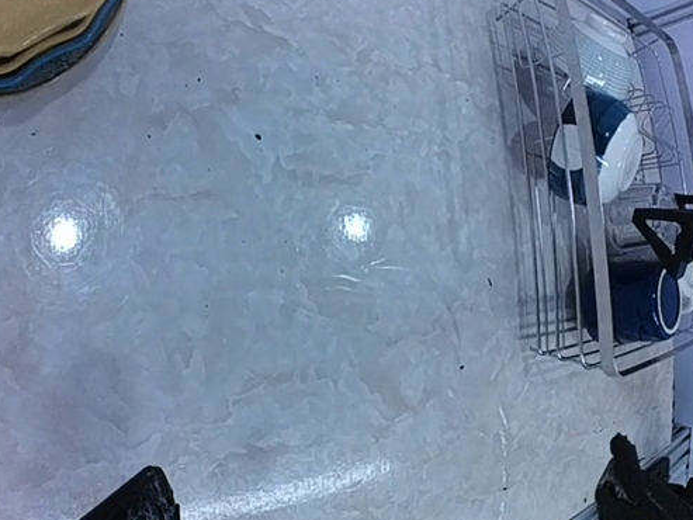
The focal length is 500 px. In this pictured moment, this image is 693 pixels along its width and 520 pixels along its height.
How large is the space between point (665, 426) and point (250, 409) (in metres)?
0.671

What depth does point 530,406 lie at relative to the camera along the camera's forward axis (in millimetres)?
461

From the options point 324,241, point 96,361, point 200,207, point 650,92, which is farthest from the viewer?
point 650,92

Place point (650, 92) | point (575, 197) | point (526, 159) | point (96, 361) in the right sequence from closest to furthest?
point (96, 361) → point (575, 197) → point (526, 159) → point (650, 92)

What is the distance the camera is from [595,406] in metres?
0.526

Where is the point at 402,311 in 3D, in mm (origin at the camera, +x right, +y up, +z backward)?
(44, -40, -388)

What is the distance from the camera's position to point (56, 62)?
0.766 ft

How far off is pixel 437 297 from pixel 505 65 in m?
0.270

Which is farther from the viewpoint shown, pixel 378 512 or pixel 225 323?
pixel 378 512

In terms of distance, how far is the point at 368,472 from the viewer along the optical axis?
1.180 ft

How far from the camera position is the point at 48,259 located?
0.260m

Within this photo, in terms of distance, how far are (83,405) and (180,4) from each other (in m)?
0.276

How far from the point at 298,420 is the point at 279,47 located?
27.4 cm

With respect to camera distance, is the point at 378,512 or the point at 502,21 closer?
the point at 378,512

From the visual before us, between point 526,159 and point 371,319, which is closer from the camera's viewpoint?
point 371,319

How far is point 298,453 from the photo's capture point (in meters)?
0.332

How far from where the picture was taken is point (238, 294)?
321 mm

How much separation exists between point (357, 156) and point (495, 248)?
164 millimetres

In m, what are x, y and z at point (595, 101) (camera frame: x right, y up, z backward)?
(0.221, 0.142, -0.391)

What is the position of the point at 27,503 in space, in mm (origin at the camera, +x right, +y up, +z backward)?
(-197, -148, -235)

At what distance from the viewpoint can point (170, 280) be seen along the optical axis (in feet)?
0.981

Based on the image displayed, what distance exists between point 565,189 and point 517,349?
160mm

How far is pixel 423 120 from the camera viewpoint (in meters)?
0.417
